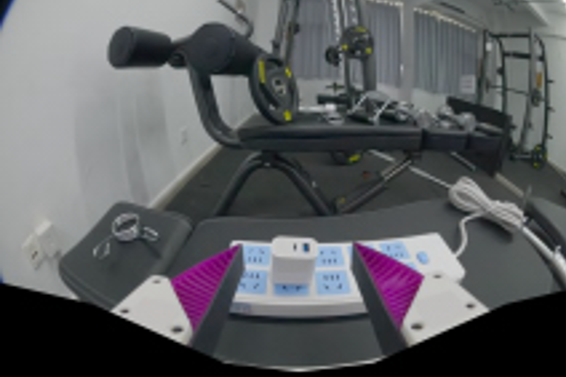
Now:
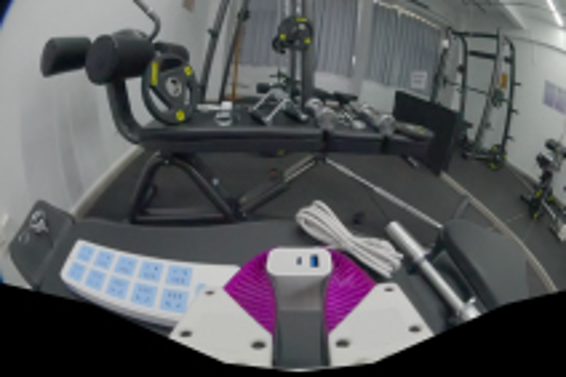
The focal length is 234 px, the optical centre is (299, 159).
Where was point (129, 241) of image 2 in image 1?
[299, 232]
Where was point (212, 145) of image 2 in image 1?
[327, 143]
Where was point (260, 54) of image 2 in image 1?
[311, 67]
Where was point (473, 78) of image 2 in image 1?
[512, 79]
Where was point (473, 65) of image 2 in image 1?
[511, 66]
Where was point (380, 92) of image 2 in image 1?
[429, 99]
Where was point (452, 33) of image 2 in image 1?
[489, 35]
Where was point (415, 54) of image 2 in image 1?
[457, 60]
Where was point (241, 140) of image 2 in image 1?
[355, 138]
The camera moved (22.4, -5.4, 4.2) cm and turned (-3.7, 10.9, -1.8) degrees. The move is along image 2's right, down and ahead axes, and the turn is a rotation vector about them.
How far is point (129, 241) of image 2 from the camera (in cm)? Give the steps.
Match in image 1: (299, 232)
Lens distortion: too large to triangulate
Depth ≈ 30.1 cm
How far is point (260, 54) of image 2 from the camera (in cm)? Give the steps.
Match in image 1: (311, 67)
Lens distortion: too large to triangulate
Depth ≈ 406.5 cm
